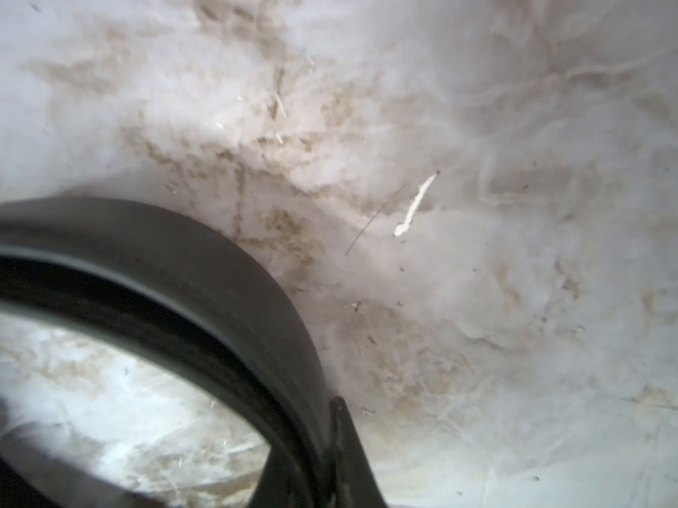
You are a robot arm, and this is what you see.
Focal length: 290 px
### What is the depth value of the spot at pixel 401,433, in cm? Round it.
Approximately 11 cm.

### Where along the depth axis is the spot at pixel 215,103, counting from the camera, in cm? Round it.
The spot at pixel 215,103 sits about 7 cm away.

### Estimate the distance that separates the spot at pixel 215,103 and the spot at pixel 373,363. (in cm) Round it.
Somewhere around 8 cm.

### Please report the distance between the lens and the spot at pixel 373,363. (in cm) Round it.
Its depth is about 10 cm.

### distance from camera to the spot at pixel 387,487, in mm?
Approximately 113 mm.

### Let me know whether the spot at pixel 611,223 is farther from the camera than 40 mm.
Yes.

